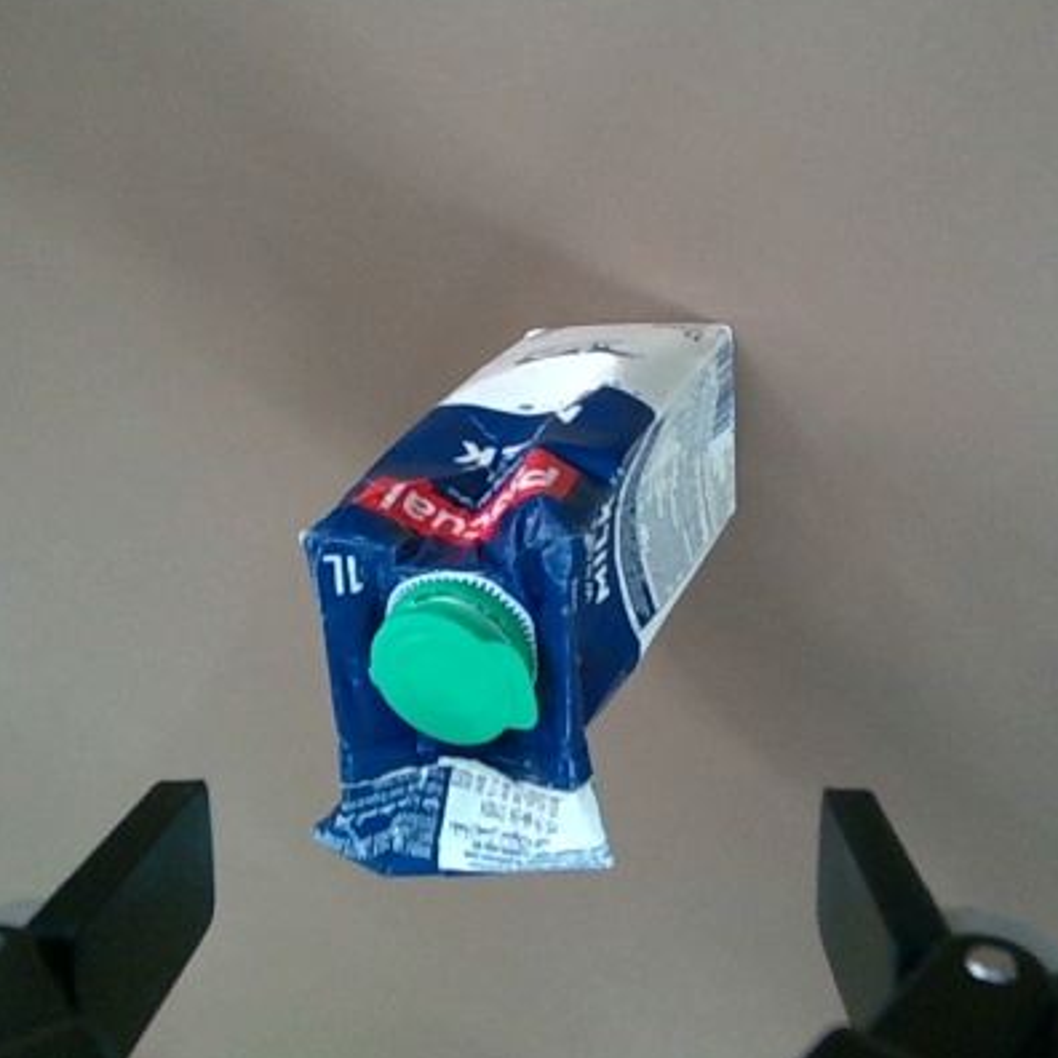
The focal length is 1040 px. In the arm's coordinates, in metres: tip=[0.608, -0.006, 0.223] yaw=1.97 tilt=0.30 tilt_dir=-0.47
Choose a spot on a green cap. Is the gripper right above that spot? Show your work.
Green cap: pixel (455, 645)
Going straight down, the gripper lands at: (574, 705)
Error right in the image ≈ -0.020 m
Error up in the image ≈ 0.014 m
Image right, in the arm's axes = (cos(yaw), sin(yaw)) = (cos(1.97), sin(1.97)) = (-0.389, 0.921)
Image up, in the arm's axes = (-sin(yaw), cos(yaw)) = (-0.921, -0.389)
Move = error right × image right + error up × image up = -0.020 × (-0.389, 0.921) + 0.014 × (-0.921, -0.389) = (-0.005, -0.024) m
New position = tip + move = (0.608, -0.006) + (-0.005, -0.024) = (0.603, -0.030) m
Length of the move = √((-0.005)² + (-0.024)²) = 0.025 m
Lined up (within 0.02 m)? 0.025 ≥ 0.02, so no
